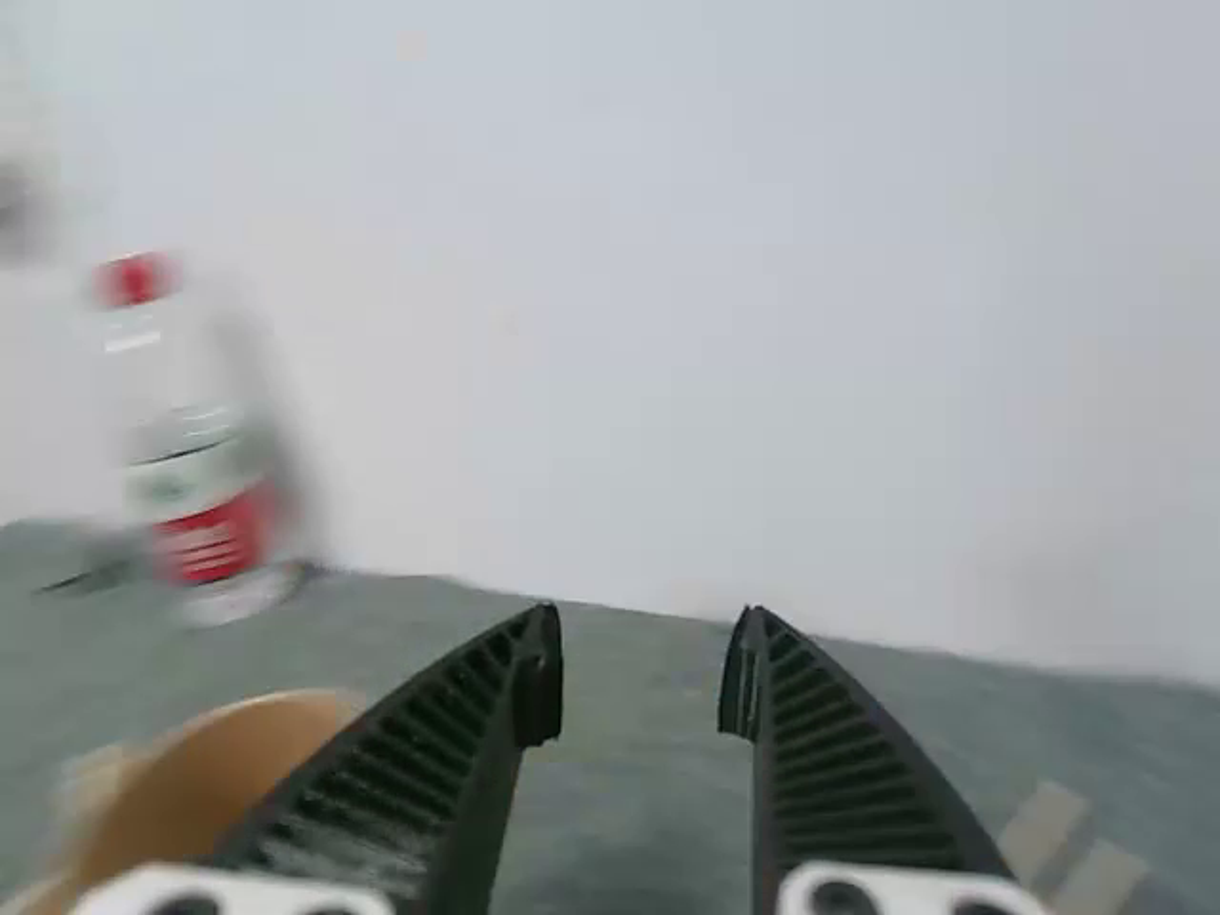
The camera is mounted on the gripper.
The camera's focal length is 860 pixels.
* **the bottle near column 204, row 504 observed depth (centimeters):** 53.4
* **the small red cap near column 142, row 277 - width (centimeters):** 2.6
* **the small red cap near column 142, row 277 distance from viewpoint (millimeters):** 491
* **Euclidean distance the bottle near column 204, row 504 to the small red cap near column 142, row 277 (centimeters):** 13.9
